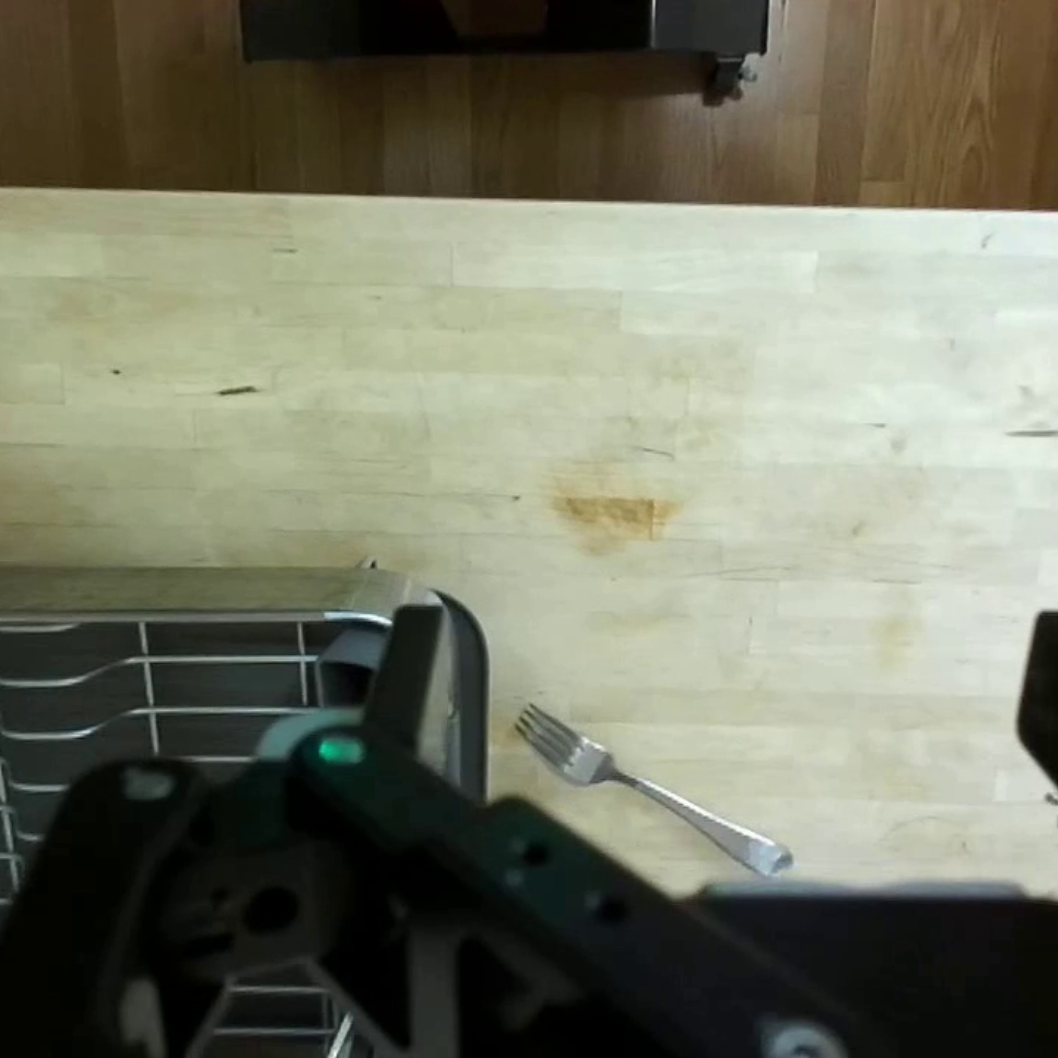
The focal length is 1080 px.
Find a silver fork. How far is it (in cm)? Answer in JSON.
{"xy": [703, 813], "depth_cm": 66.4}
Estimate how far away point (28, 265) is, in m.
0.58
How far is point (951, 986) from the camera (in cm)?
8.5
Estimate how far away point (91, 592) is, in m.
0.53
